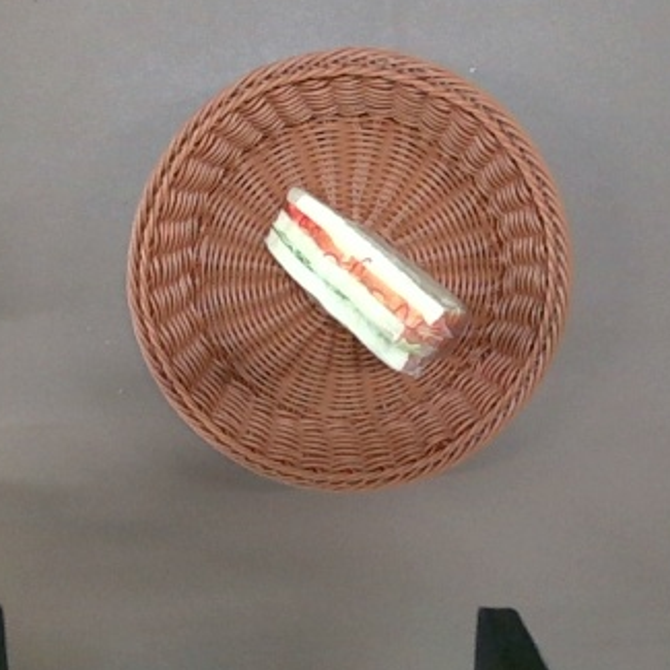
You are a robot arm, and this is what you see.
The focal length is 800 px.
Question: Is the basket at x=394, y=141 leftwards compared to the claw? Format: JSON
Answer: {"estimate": false}

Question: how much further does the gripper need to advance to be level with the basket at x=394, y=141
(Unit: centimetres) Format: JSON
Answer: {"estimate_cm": 41.2}

